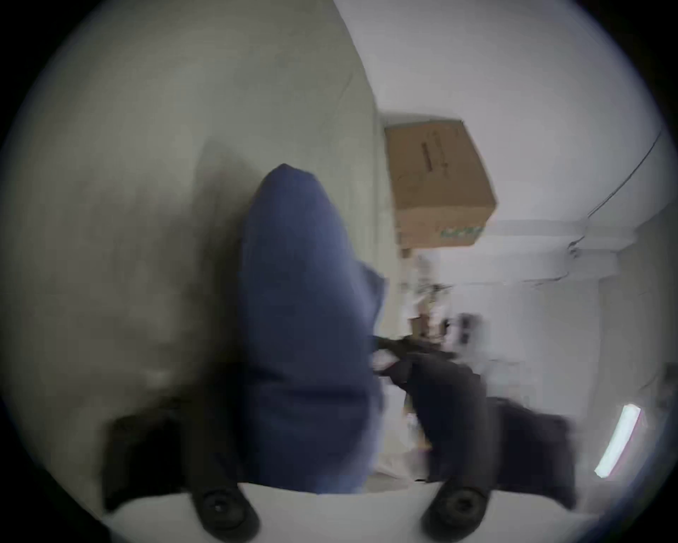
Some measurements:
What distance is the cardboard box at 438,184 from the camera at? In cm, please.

79.1

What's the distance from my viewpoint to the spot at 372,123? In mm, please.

464

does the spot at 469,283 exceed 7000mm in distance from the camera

No.

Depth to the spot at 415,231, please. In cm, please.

102.8

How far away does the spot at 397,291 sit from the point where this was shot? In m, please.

0.762

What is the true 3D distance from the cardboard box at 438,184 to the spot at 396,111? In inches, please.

20.1

